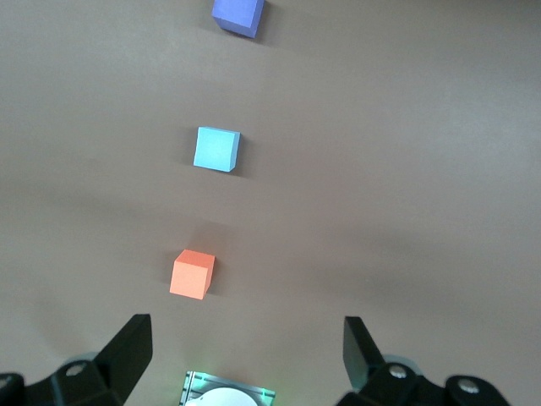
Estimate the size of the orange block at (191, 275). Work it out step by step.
Actual span ≈ 8.2 cm
Opposite edges: (187, 296), (196, 252)
Span in pixels = √((196 − 187)² + (296 − 252)²) = 45 px
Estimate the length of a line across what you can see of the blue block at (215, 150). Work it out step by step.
Actual span ≈ 6.2 cm
Opposite edges: (213, 168), (219, 129)
Span in pixels = √((219 − 213)² + (168 − 129)²) = 39 px
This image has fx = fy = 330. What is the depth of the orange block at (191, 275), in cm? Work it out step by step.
Depth = focal length × actual span / span in pixels = 330 × 8.2 / 45 = 60.1 cm
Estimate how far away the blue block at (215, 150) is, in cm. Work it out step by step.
Depth = focal length × actual span / span in pixels = 330 × 6.2 / 39 = 52.5 cm
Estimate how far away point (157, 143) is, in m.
0.579
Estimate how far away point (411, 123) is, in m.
0.554
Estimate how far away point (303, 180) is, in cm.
58.4
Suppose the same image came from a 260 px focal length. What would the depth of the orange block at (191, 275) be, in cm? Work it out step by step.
Depth = focal length × actual span / span in pixels = 260 × 8.2 / 45 = 47.4 cm
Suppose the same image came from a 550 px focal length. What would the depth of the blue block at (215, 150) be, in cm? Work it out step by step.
Depth = focal length × actual span / span in pixels = 550 × 6.2 / 39 = 87.4 cm
